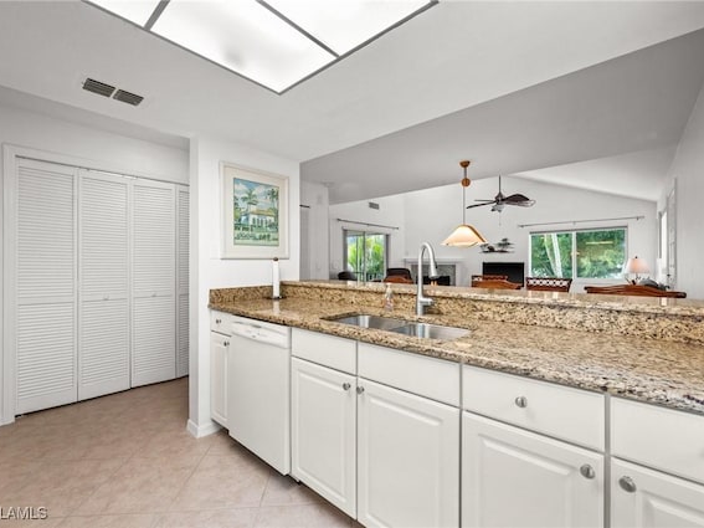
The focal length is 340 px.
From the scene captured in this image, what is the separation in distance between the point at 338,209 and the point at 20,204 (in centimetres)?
527

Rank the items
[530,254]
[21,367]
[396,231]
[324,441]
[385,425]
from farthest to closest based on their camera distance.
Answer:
[396,231] → [530,254] → [21,367] → [324,441] → [385,425]

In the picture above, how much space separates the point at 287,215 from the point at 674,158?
399 centimetres

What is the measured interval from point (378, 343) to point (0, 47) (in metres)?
2.05

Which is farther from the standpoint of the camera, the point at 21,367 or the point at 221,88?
the point at 21,367

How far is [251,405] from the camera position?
1979 mm

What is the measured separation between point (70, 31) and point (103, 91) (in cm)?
51

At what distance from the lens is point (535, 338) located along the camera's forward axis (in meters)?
1.30

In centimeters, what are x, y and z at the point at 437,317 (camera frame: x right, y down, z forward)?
(45, 28, 178)

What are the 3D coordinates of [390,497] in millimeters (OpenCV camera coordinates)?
(152, 909, 1314)

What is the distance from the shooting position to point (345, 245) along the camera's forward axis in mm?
7395

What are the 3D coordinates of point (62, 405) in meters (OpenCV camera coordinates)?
(-2.34, 1.15, 2.80)

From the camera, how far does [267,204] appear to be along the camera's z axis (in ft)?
9.16

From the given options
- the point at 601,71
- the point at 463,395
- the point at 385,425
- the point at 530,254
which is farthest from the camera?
the point at 530,254

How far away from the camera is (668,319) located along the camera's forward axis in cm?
122

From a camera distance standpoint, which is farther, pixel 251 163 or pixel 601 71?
pixel 251 163

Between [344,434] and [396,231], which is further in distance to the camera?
[396,231]

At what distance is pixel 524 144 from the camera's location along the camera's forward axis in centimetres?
336

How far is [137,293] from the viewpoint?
317 centimetres

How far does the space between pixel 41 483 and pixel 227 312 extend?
4.18 feet

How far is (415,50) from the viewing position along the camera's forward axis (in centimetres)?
148

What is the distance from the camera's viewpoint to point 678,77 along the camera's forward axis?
209 centimetres

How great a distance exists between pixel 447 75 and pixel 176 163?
2.79 m
